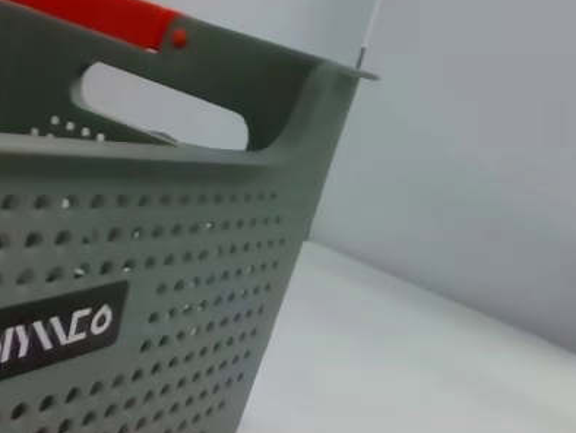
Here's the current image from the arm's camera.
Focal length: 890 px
the bin at (67,307) observed depth	9.9 in
the spot at pixel (269,72) ↔ the bin at (67,307) distance	7.9 in
the spot at pixel (70,41)-to-spot at pixel (380,41) depth gap	16.2 in
the spot at pixel (500,2) or the spot at pixel (227,407) nearer camera	The spot at pixel (227,407)
depth difference (the spot at pixel (513,348) farther than the spot at pixel (225,337))	16.8 in
est. distance the spot at pixel (227,407) to the spot at pixel (500,2)	23.1 in
lens-to-spot at pixel (269,72) distance	16.6 in
direct distance the spot at pixel (225,337)–the spot at pixel (380,41)	23.7 in
